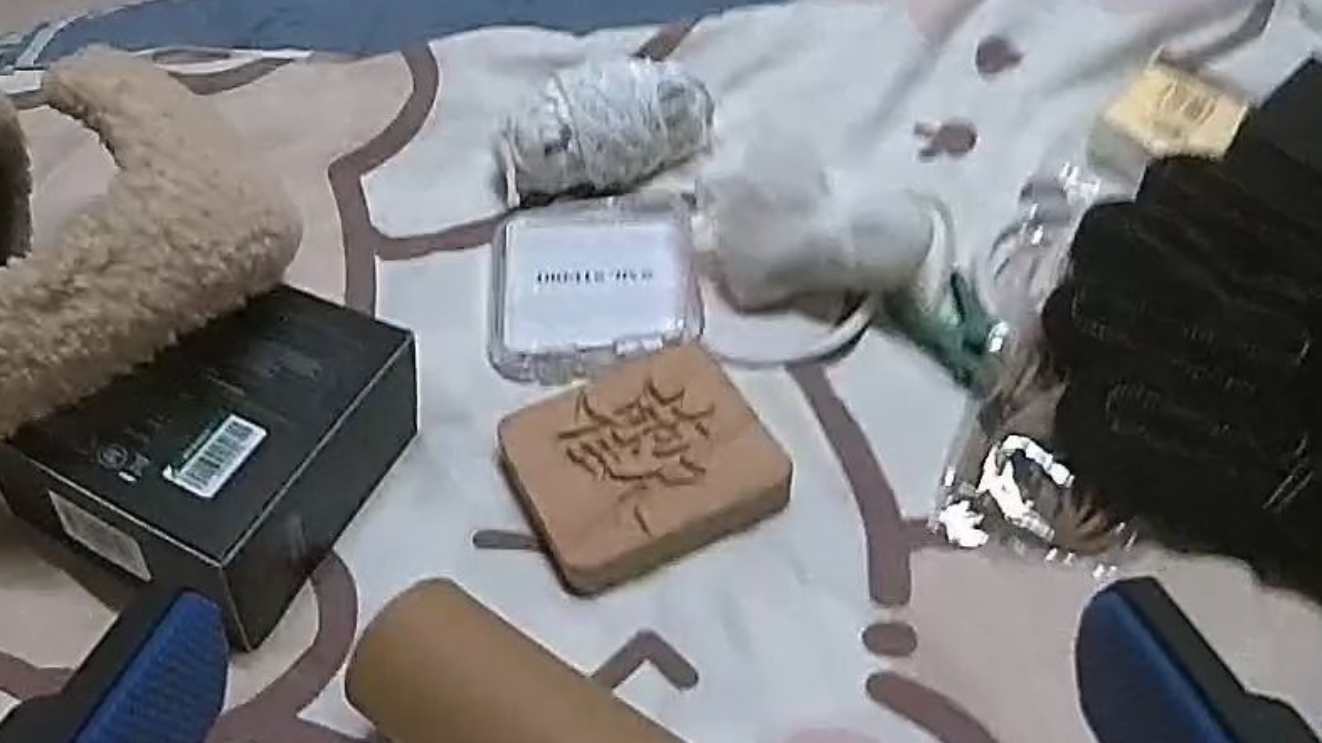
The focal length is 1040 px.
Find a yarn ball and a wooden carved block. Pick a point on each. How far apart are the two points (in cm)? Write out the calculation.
Yarn ball: at (604, 130), depth ≈ 38.4 cm
Wooden carved block: at (646, 458), depth ≈ 30.5 cm
Difference in the image plane ≈ 11.1 cm
Depth difference = 38.4 - 30.5 = 7.9 cm
Straight-line distance = √(difference in the image plane² + depth difference²) = √(11.1² + 7.9²) = 13.6 cm
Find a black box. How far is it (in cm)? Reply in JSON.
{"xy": [217, 441], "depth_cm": 26.1}
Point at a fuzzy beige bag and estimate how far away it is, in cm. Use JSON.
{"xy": [66, 256], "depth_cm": 23.3}
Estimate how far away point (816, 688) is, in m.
0.257
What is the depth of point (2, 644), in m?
0.244
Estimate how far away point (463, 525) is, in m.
0.302
